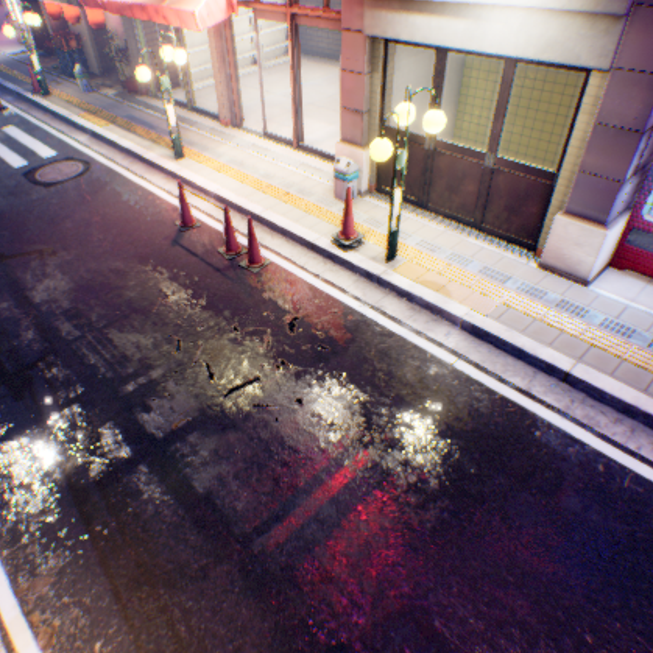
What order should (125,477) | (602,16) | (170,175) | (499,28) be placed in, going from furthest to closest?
(170,175) > (499,28) > (602,16) > (125,477)

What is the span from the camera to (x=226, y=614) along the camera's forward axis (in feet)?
13.6

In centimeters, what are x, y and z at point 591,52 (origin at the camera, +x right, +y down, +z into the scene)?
(287, -301, 574)

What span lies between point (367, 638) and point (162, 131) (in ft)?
38.5

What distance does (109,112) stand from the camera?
13269 millimetres

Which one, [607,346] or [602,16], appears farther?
[607,346]

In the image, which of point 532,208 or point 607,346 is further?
point 532,208

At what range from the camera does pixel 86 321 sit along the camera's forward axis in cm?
697

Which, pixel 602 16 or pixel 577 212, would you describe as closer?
pixel 602 16

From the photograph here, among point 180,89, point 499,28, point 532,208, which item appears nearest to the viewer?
point 499,28

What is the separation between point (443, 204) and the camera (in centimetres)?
836

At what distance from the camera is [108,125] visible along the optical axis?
12517mm

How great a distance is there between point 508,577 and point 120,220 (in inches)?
329

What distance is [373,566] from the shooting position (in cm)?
447

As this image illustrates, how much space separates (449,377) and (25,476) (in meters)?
4.90

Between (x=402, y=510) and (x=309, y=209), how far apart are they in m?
5.66

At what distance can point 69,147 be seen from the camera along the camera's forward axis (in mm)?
12033

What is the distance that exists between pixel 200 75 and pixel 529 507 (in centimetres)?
1484

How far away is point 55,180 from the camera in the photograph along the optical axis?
10.6 m

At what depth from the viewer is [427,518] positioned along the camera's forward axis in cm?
482

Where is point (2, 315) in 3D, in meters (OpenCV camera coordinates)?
(-4.89, -0.17, 7.08)

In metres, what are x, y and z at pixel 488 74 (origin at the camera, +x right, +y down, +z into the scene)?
(3.02, -4.79, 9.75)

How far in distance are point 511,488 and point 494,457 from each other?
359 mm
